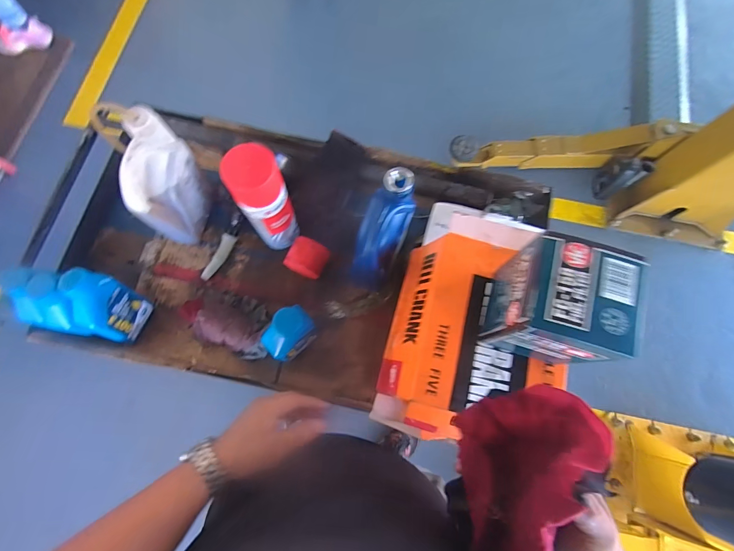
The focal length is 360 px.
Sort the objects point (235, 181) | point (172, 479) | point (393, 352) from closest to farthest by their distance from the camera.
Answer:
point (172, 479) < point (235, 181) < point (393, 352)

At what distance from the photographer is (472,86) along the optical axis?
2.00 meters

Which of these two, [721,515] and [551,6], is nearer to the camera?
[721,515]

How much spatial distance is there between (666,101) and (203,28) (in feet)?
7.89

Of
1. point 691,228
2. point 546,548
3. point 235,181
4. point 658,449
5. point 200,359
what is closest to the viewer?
point 546,548

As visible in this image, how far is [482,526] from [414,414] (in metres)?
0.19

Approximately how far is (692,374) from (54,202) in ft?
6.48

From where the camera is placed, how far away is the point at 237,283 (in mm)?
642

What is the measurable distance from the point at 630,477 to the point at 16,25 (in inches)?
123.50

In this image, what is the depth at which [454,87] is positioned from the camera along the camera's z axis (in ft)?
6.64

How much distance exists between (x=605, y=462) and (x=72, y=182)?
0.91 metres

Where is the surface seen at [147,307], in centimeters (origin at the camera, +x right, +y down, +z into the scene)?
(-36.5, 5.3, 60.1)

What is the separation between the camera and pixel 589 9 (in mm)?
1760

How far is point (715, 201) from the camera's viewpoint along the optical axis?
1.39 metres

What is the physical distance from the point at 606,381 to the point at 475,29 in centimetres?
184.1

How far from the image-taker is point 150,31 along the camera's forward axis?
1.82 metres

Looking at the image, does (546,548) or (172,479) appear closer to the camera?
(546,548)

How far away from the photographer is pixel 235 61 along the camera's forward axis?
202.5 cm

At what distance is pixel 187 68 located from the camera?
195.5 cm

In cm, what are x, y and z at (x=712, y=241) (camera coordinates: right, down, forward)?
(141.4, -13.7, 148.1)

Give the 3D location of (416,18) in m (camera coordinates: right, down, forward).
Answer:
(0.269, -1.386, 1.947)

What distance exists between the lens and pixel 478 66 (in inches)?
76.97

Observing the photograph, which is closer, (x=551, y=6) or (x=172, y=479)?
(x=172, y=479)
